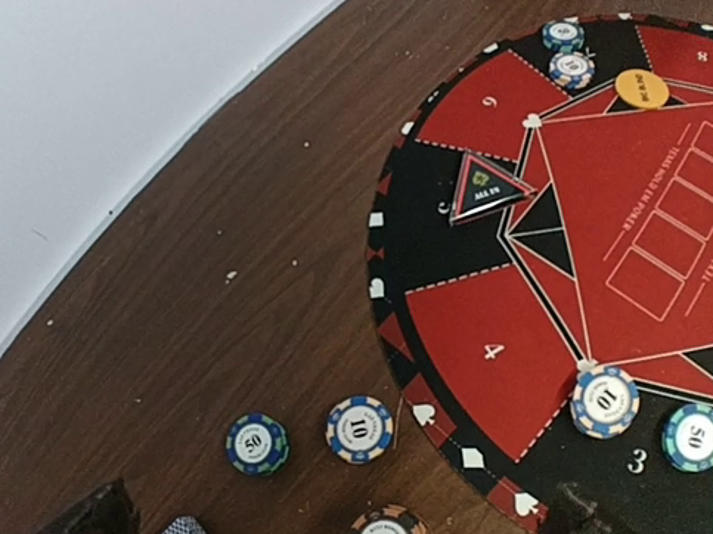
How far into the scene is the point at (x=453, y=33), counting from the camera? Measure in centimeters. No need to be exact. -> 47 centimeters
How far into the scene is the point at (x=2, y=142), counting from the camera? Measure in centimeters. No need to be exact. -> 37 centimeters
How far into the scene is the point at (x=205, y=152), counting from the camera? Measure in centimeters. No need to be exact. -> 48 centimeters
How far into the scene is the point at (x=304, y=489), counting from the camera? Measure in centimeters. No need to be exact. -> 29 centimeters
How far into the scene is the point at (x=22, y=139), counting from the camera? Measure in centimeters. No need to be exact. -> 39 centimeters
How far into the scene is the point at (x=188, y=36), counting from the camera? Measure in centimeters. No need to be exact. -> 46 centimeters
